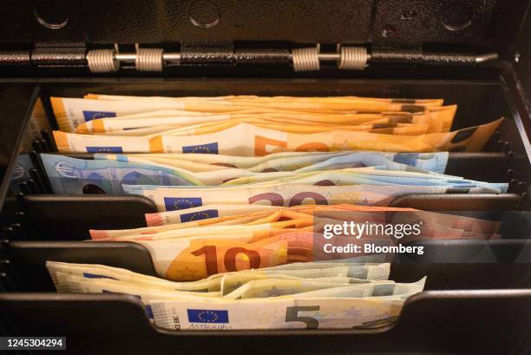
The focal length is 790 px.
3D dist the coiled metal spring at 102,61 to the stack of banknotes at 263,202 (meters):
0.078
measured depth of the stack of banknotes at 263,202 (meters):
0.273
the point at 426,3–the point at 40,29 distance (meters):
0.136
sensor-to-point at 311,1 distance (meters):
0.275
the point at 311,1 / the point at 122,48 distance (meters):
0.072
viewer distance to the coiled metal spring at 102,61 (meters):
0.286
